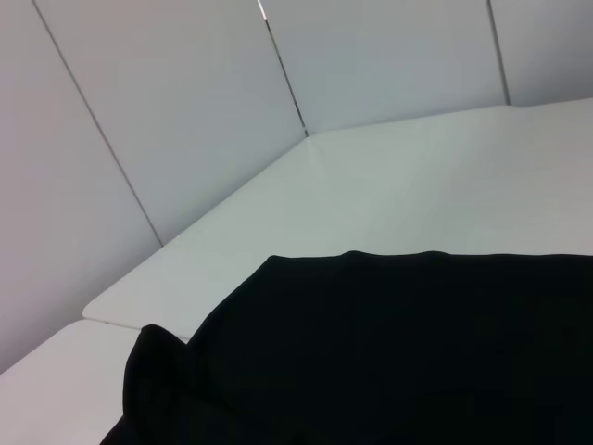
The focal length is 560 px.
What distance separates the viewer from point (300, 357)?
1.623 ft

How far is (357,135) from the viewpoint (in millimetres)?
1017

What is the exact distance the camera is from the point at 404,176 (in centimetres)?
77.6

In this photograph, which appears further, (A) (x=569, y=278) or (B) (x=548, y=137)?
(B) (x=548, y=137)

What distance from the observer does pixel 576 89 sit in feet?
2.675

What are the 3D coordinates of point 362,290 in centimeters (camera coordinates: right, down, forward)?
(6.0, 6.4, 55.1)

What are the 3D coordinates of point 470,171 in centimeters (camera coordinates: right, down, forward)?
(21.3, -6.7, 71.4)

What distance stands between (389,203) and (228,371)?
315 mm

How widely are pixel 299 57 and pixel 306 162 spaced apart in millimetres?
202

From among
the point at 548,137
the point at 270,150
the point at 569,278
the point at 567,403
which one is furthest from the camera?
the point at 270,150

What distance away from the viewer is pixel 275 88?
1054mm

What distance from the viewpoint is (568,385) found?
368 mm

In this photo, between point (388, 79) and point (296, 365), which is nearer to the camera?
point (296, 365)

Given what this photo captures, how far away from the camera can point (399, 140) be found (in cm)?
91.7

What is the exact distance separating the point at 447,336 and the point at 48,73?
0.623 m

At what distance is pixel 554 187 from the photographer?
0.603m

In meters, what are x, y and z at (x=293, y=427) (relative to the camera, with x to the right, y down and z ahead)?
(-0.006, 0.152, 0.423)

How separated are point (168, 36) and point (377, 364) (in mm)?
651

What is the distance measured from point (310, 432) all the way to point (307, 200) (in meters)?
0.453

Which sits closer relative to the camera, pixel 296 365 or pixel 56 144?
pixel 296 365

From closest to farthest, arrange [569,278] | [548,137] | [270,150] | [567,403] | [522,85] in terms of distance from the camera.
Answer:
[567,403]
[569,278]
[548,137]
[522,85]
[270,150]

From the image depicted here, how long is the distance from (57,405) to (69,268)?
0.272 meters

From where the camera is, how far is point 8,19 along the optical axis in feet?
2.356
